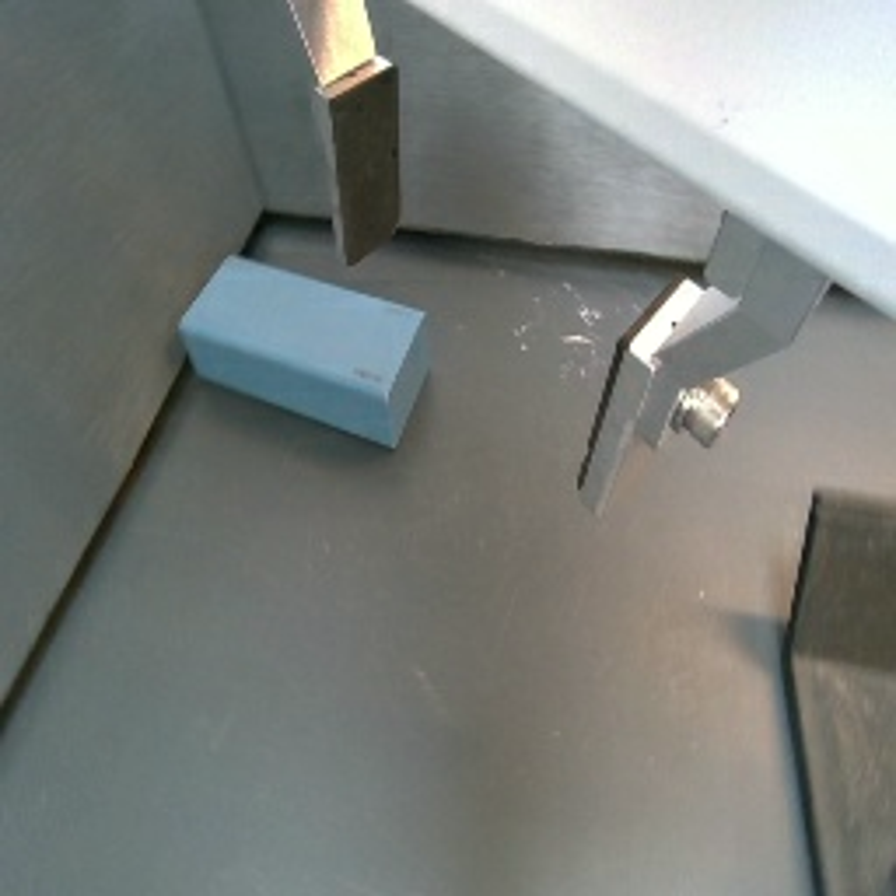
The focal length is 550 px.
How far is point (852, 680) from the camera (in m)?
0.170
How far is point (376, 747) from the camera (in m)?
0.174
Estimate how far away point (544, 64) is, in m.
0.077
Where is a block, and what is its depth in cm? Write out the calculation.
Position in the image: (344, 358)
Endpoints: (193, 308), (422, 384)
Apparent size = sqrt((422 - 193)^2 + (384 - 308)^2) = 241 px
Real size: about 10.4 cm
Depth = focal length * real size / apparent size = 550 * 10.4 / 241 = 23.7 cm
